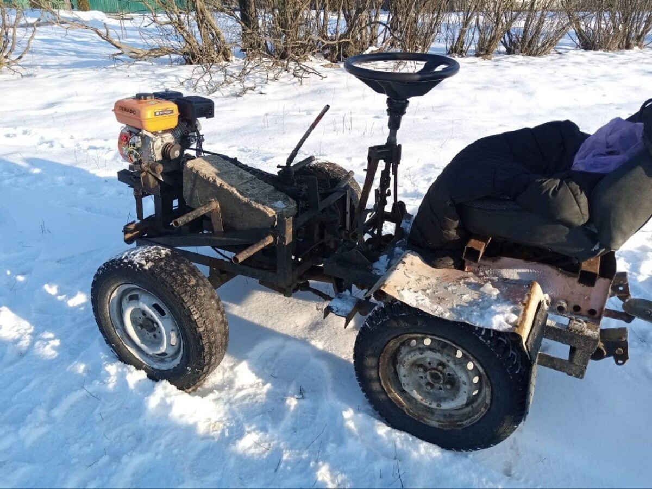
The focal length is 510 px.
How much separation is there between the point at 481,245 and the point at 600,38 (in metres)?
12.3

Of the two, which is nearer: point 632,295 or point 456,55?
point 632,295

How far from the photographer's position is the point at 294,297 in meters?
3.51

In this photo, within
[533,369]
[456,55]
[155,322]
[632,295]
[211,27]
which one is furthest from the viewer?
[456,55]

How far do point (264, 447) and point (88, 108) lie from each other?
711cm

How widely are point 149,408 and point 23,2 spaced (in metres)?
27.0

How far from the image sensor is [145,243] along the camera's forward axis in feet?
10.0

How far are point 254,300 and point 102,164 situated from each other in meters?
3.23

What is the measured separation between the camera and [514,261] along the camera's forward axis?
2.32 metres

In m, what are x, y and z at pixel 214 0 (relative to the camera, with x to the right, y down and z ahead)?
(-1.94, -4.24, 8.82)

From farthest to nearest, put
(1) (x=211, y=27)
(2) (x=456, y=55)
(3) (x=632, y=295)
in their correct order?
(2) (x=456, y=55) > (1) (x=211, y=27) > (3) (x=632, y=295)

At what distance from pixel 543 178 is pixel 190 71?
8928 millimetres

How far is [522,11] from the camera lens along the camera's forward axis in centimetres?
1089

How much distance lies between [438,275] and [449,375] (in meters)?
0.44

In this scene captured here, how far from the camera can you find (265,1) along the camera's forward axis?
8859 mm

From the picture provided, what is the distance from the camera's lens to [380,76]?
7.50 feet

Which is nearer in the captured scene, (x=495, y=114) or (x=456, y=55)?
(x=495, y=114)

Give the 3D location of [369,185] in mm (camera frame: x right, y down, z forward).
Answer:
(221, -296, 2562)

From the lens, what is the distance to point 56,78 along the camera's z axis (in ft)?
32.1

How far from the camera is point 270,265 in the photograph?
2869mm

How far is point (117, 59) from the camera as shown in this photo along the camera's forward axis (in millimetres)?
10828

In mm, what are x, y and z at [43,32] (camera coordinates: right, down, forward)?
(-8691, -6541, 15625)

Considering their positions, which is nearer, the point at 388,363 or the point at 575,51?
the point at 388,363
